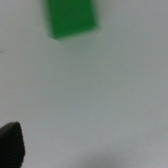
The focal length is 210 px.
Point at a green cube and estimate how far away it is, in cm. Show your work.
Position in the image: (71, 18)
Edge pixels: (50, 19), (94, 13)
Size in the image = √((94 - 50)² + (19 - 13)²) = 44 px
Physical size ≈ 4.6 cm
Depth = focal length × physical size / size in the image = 210 × 4.6 / 44 = 22.0 cm
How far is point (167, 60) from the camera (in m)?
0.278
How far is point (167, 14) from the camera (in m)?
0.269
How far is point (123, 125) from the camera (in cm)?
28.7
